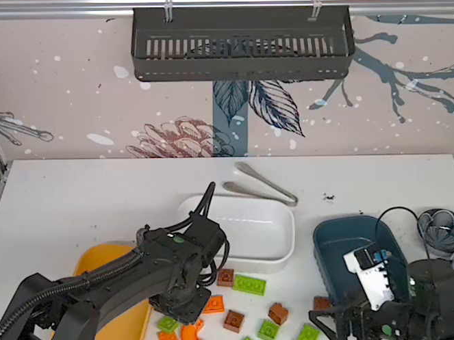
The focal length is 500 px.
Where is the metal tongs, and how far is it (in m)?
(256, 183), 1.214 m
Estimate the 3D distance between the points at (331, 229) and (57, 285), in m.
0.653
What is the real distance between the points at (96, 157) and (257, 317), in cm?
60.3
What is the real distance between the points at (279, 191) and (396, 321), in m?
0.535
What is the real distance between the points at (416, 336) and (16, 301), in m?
0.520
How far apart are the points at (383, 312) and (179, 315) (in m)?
0.325
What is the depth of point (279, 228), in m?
1.103
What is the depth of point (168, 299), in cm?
80.2
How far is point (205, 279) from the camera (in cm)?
82.6
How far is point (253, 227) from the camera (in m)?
1.108
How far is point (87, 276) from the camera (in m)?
0.545
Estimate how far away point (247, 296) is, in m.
1.005
